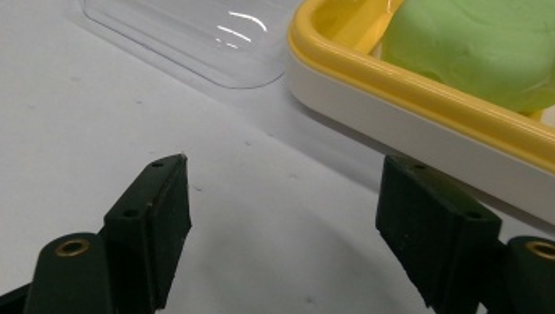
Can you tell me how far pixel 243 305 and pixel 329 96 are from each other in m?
0.077

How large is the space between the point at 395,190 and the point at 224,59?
11.0cm

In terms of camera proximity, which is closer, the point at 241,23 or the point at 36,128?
the point at 36,128

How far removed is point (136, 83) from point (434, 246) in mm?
137

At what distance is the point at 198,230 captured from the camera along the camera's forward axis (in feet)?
0.385

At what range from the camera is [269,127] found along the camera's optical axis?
0.145 meters

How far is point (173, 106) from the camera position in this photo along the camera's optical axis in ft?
0.492

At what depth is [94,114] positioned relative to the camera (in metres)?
0.146

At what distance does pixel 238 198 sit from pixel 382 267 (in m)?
0.053

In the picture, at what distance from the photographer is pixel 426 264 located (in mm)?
79

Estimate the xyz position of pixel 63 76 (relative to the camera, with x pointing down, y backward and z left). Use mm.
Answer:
(-38, -158, 100)

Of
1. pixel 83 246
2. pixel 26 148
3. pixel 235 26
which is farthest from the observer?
pixel 235 26

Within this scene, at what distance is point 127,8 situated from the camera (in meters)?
0.190

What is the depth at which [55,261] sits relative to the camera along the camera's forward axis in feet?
0.190

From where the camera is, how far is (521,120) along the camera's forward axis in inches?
4.01

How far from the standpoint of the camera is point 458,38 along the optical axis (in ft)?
0.367

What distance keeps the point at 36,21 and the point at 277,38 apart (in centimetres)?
13.1

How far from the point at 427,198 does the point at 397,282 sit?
0.142ft

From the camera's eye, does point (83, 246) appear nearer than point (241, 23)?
Yes

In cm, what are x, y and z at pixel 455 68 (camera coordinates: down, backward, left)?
(-2.7, -11.4, -5.5)

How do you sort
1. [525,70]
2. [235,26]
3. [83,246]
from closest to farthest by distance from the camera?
1. [83,246]
2. [525,70]
3. [235,26]

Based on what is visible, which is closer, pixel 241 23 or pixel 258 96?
pixel 258 96

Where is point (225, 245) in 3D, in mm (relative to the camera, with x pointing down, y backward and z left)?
(29, -115, 17)
